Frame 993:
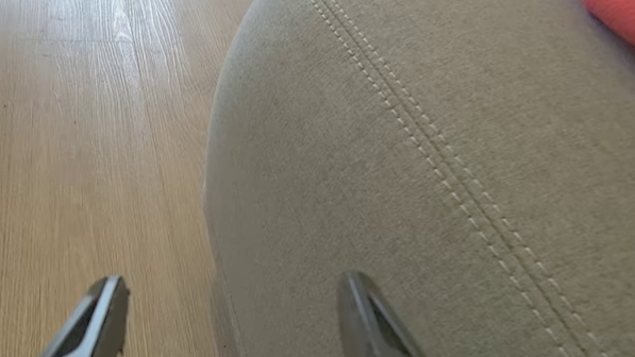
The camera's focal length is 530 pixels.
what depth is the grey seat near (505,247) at 17.3 cm
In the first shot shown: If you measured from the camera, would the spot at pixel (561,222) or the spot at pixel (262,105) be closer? the spot at pixel (561,222)
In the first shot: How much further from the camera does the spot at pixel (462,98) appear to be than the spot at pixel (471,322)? 4.1 cm
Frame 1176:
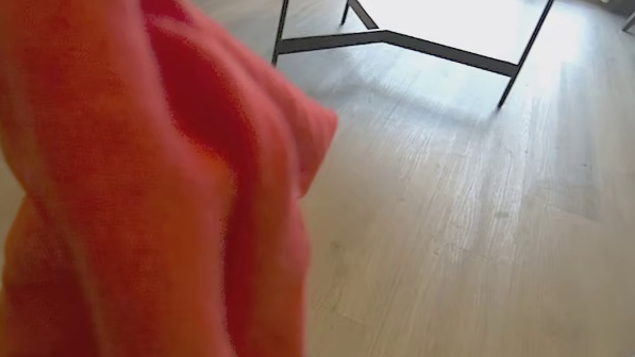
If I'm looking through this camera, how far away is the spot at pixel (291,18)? 201.7 cm
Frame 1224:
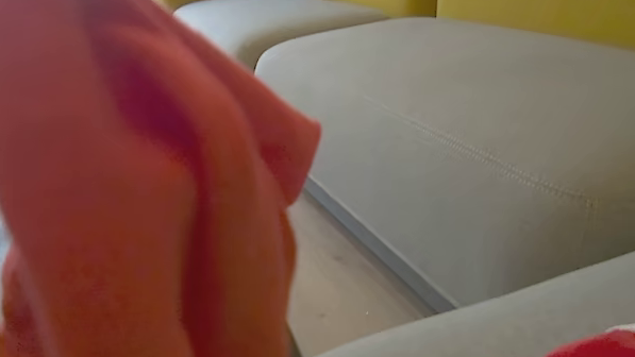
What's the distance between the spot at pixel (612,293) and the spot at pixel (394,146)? 43.6 cm
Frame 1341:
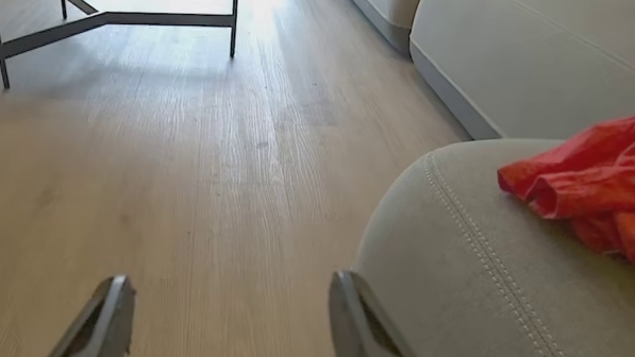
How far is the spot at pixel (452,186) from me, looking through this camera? 45.9 cm
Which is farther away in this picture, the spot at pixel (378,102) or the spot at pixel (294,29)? the spot at pixel (294,29)
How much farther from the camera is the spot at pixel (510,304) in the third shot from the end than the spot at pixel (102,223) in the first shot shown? 40.3 cm
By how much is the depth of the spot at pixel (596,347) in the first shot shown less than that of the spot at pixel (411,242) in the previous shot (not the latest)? 68.9 cm
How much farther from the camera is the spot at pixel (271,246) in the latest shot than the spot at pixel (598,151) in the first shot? 68.8 cm
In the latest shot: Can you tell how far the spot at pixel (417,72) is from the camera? 171.2 cm
